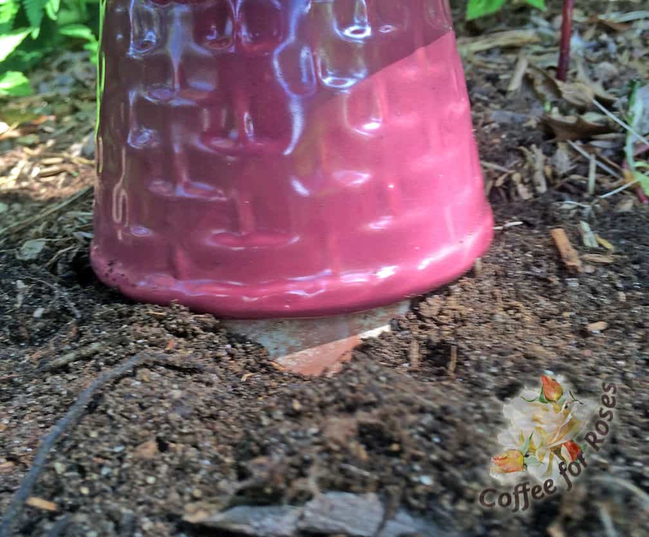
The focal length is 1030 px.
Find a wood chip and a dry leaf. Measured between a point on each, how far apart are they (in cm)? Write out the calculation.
Wood chip: pixel (539, 170), depth ≈ 58.1 cm
Dry leaf: pixel (573, 127), depth ≈ 59.2 cm
Difference in the image plane ≈ 3.4 cm
Depth difference = 59.2 − 58.1 = 1.1 cm
Total distance = √(difference in the image plane² + depth difference²) = √(3.4² + 1.1²) = 3.6 cm
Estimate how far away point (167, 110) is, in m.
0.445
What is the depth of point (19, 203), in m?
0.641
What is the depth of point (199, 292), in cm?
45.5
